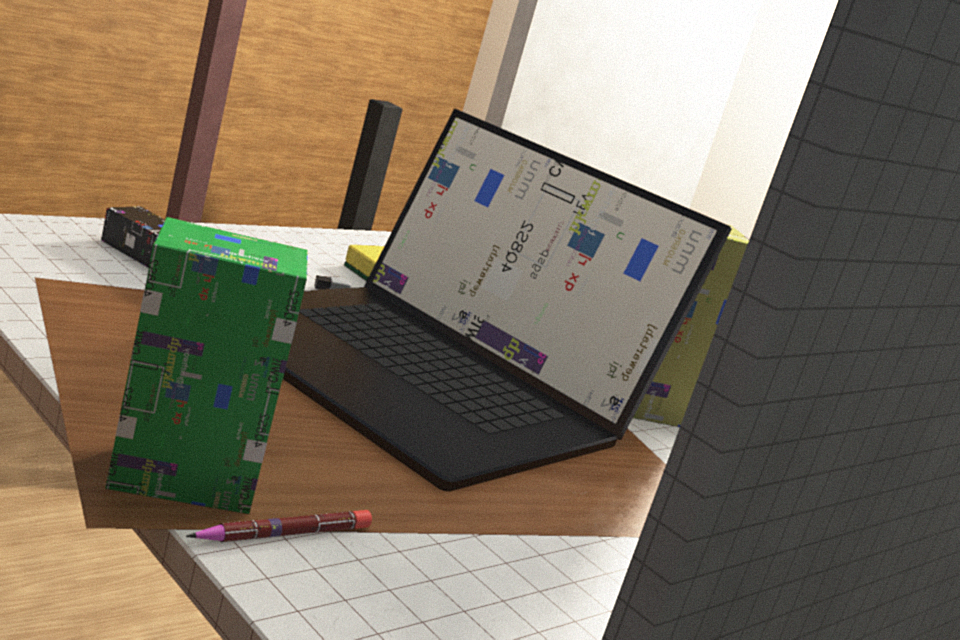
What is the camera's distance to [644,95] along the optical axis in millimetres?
2751

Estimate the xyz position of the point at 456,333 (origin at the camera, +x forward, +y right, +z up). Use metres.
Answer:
(1.174, -0.024, -0.014)

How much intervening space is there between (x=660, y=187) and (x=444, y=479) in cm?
217.3

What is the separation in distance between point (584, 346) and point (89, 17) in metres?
2.921

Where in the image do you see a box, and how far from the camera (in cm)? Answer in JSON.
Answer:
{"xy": [206, 366], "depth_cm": 72.9}

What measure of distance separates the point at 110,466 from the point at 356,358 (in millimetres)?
338

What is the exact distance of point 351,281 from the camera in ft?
4.256

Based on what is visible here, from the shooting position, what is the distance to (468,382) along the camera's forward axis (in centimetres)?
107.1

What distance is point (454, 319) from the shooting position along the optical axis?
1.179 m

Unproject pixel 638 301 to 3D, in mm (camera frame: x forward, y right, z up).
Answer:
(1071, 148, 17)

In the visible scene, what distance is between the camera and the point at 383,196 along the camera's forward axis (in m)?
4.653

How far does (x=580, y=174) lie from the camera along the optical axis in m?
1.136

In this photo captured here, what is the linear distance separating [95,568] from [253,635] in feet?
5.490

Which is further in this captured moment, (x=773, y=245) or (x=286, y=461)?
(x=286, y=461)

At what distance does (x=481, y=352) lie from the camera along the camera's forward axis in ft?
3.783

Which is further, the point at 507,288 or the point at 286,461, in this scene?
the point at 507,288

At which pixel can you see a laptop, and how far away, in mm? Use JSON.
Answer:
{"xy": [505, 311], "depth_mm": 1148}

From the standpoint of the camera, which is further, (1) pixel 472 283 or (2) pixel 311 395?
(1) pixel 472 283

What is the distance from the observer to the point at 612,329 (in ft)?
3.541
